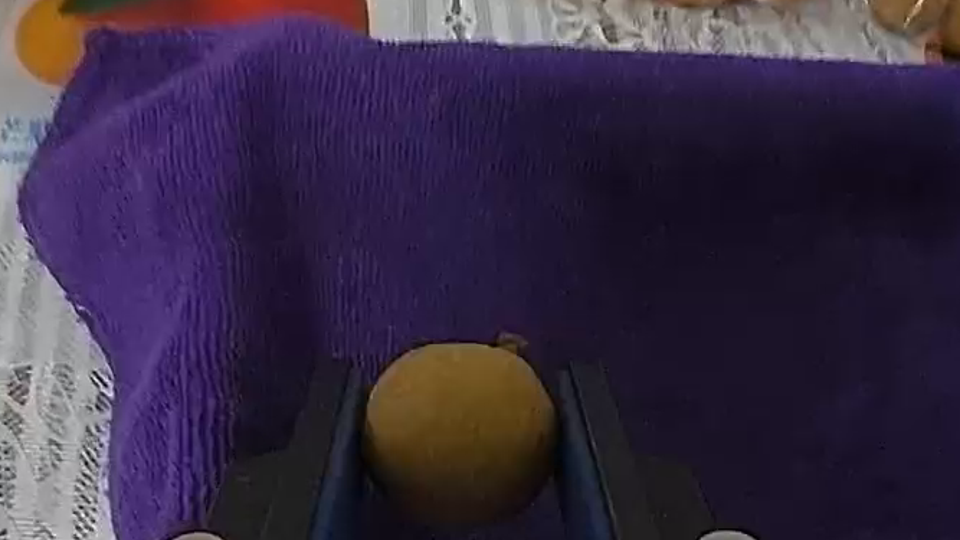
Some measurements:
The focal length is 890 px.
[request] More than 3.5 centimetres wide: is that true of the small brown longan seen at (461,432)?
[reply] no
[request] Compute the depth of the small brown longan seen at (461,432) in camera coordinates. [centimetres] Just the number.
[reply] 10.2
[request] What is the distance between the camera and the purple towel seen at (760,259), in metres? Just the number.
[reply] 0.175
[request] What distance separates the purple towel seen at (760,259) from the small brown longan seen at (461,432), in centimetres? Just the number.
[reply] 9.6
